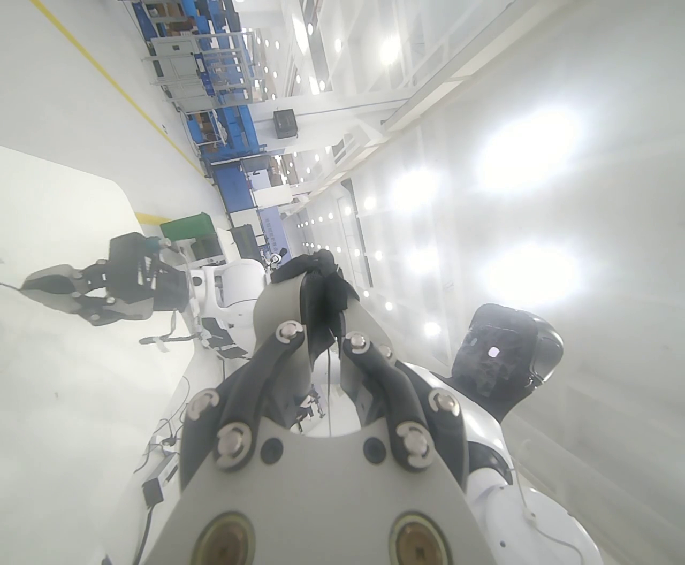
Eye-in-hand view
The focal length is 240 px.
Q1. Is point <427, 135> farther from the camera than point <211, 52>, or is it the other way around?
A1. point <427, 135>

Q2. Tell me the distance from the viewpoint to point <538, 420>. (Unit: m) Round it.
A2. 5.4

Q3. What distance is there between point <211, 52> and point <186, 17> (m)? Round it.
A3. 1.2

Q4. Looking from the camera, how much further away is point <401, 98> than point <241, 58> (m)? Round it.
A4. 1.8

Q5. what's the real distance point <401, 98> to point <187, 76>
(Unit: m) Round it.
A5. 5.2

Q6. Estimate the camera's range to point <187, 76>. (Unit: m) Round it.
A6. 4.2

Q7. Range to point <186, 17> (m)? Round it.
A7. 4.6

